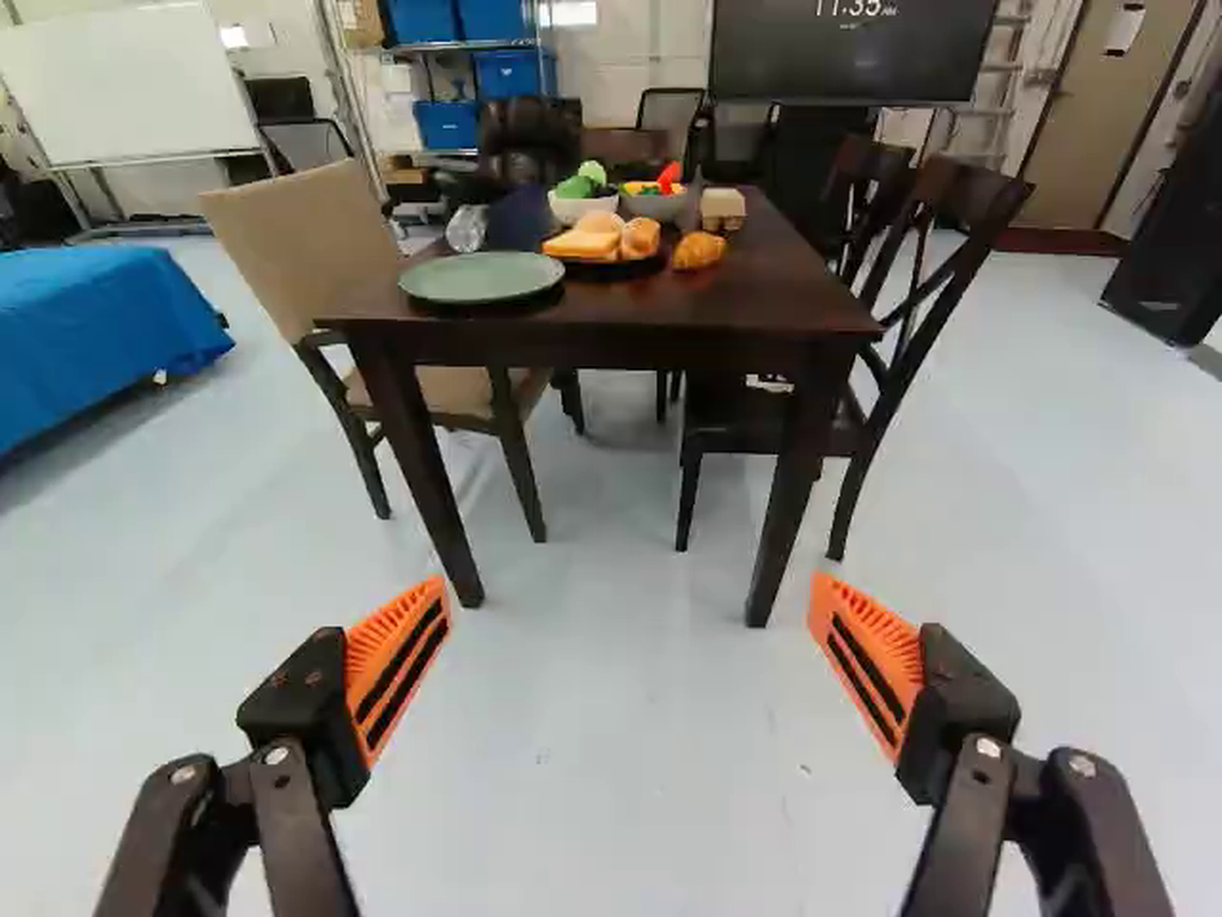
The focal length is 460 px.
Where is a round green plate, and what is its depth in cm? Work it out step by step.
Pixel: (482, 277)
Edge pixels: (399, 285), (563, 272)
Size in the image = sqrt((563 - 399)^2 + (285 - 272)^2) = 165 px
Real size ≈ 23.8 cm
Distance = focal length * real size / size in the image = 460 * 23.8 / 165 = 66.4 cm
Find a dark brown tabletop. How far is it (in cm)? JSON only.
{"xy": [774, 285], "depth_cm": 71.3}
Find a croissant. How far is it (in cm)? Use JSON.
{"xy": [699, 251], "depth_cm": 76.9}
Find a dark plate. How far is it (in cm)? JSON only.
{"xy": [634, 270], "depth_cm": 77.7}
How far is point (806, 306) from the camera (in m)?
0.64
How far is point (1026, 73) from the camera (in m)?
3.32
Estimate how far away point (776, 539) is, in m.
0.83
